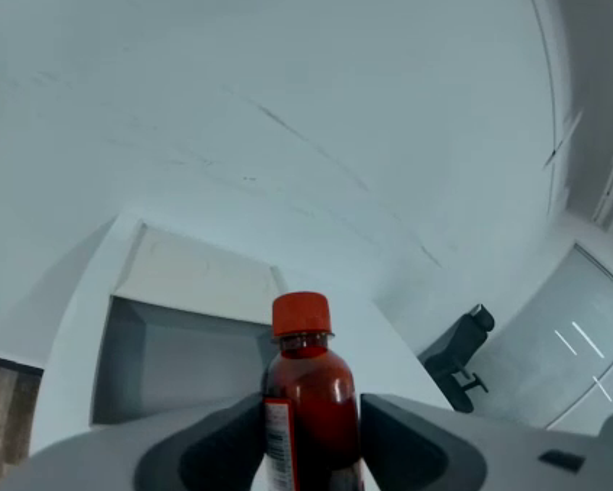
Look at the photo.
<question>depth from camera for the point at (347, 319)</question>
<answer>0.518 m from the camera.</answer>
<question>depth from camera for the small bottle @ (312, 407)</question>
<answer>0.074 m from the camera.</answer>
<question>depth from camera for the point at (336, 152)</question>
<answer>0.459 m from the camera.</answer>
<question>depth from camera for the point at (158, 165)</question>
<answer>0.341 m from the camera.</answer>
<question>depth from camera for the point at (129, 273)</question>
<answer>0.176 m from the camera.</answer>
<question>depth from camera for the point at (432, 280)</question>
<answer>0.916 m from the camera.</answer>
